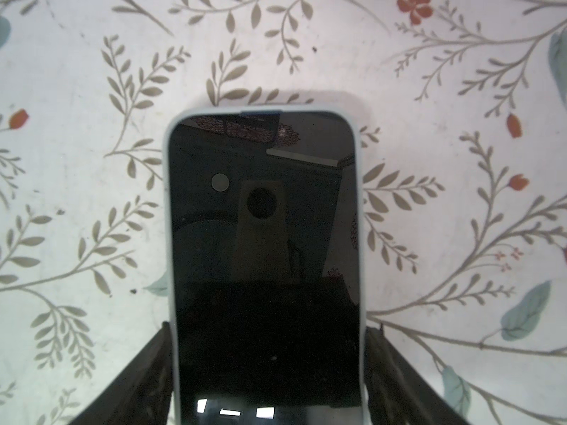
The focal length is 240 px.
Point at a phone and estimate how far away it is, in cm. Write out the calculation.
Location: (263, 211)
Endpoints: (168, 269), (360, 263)
Span in the image = √((360 - 168)² + (269 - 263)²) = 192 px
Real span ≈ 7.7 cm
Depth = focal length × real span / span in the image = 240 × 7.7 / 192 = 9.6 cm
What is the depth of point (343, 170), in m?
0.095
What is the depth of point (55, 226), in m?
0.100
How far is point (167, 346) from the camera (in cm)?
9.3
